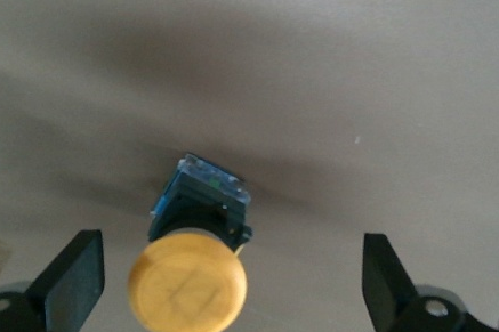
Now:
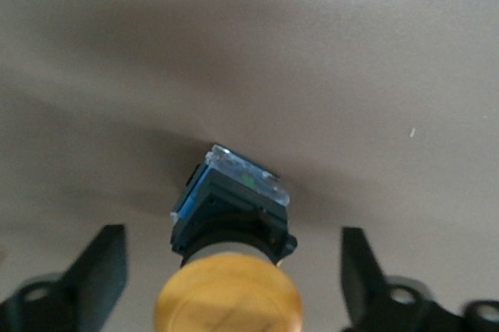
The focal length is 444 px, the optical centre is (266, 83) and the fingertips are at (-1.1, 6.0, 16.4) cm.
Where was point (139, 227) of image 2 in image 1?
[125, 225]
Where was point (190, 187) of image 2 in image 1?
[165, 189]
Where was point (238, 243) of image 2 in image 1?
[197, 228]
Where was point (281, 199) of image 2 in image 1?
[243, 198]
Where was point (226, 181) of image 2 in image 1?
[194, 183]
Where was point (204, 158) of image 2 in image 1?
[177, 164]
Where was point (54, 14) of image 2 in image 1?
[55, 45]
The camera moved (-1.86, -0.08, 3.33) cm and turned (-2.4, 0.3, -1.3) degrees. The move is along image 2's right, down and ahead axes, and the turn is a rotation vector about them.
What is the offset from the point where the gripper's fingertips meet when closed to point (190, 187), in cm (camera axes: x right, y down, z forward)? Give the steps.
Match in image 1: (165, 189)
Lens distortion: small
Without the rotation = (165, 189) rotated by (2.4, -0.3, 1.3) degrees = (161, 167)
Shift in x = 161 − 190 = -29 px
Pixels from centre = 161 − 266 = -105 px
Depth = (focal length × move right − pixels from centre × move ahead) ÷ shift = (444 × (-1.86) − (-105) × 3.33) ÷ (-29) = (-825.84 − (-349.65)) ÷ (-29) = -476.19 ÷ (-29) = 16.4 cm
Right of the camera = (x − centre x) × depth ÷ focal length = (190 − 266) × 16.4 ÷ 444 = -2.8 cm
Down from the camera = (y − centre y) × depth ÷ focal length = (187 − 83) × 16.4 ÷ 444 = 3.8 cm
Offset = (right, down, depth) − fingertips = (-2.8, 3.8, 16.4) − (-1.1, 6.0, 16.4) = (-1.7, -2.2, 0.0) cm
Is that point where the fingertips would close? no
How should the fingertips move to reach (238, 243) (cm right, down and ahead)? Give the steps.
Match in image 1: (197, 228)
Lens distortion: small
Without the rotation = (197, 228) rotated by (2.4, -0.3, 1.3) degrees = (192, 206)
Shift in x = 192 − 238 = -46 px
Pixels from centre = 192 − 266 = -74 px
Depth = (focal length × move right − pixels from centre × move ahead) ÷ shift = (444 × (-1.86) − (-74) × 3.33) ÷ (-46) = (-825.84 − (-246.42)) ÷ (-46) = -579.42 ÷ (-46) = 12.6 cm
Right of the camera = (x − centre x) × depth ÷ focal length = (238 − 266) × 12.6 ÷ 444 = -0.8 cm
Down from the camera = (y − centre y) × depth ÷ focal length = (243 − 83) × 12.6 ÷ 444 = 4.5 cm
Offset = (right, down, depth) − fingertips = (-0.8, 4.5, 12.6) − (-1.1, 6.0, 16.4) = (0.3, -1.5, -3.8) cm
Is that point where the fingertips would close? no
